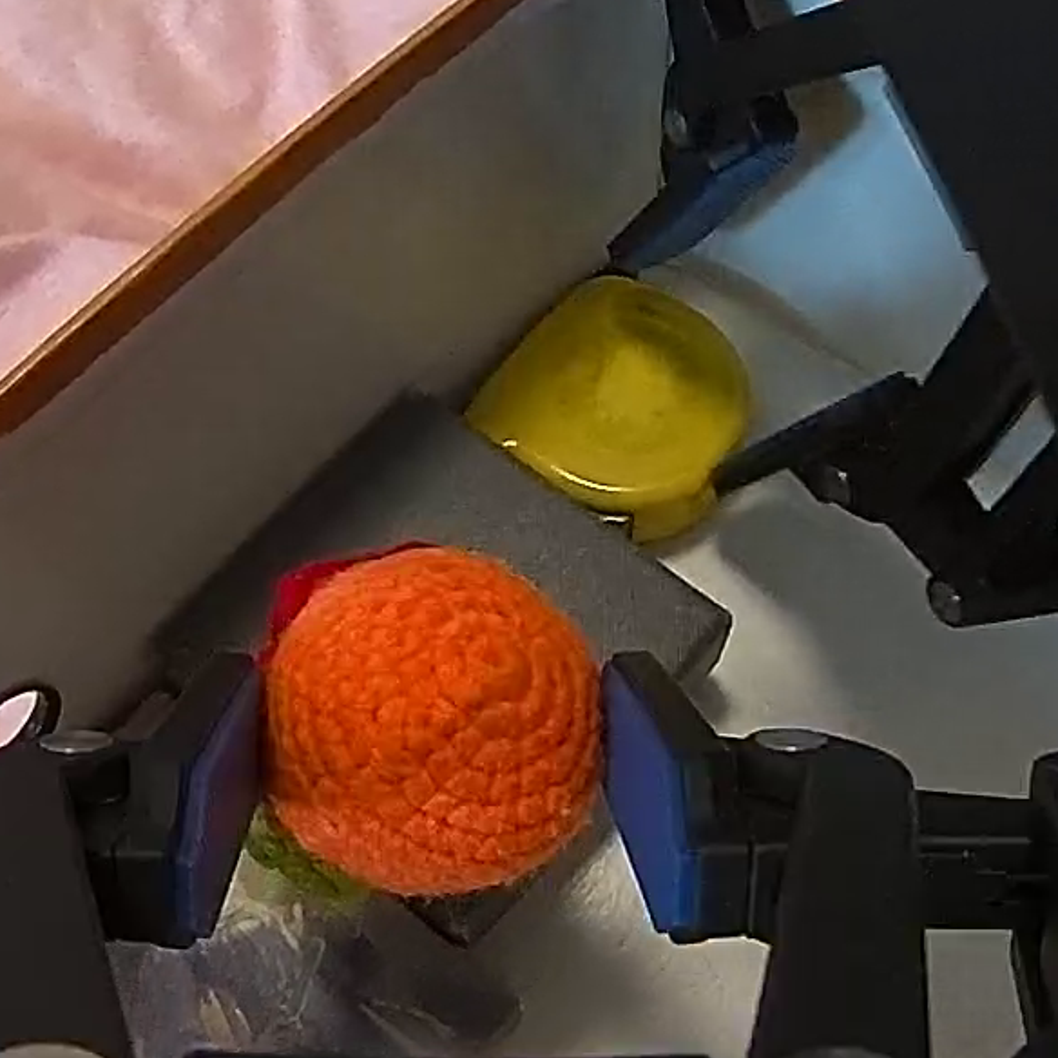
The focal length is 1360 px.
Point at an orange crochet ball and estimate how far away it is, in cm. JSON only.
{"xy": [433, 723], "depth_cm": 13.4}
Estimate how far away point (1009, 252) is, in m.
0.097
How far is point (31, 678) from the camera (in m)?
0.207
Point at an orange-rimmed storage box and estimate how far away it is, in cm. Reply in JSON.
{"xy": [165, 272], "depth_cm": 18.0}
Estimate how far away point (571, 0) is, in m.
0.219
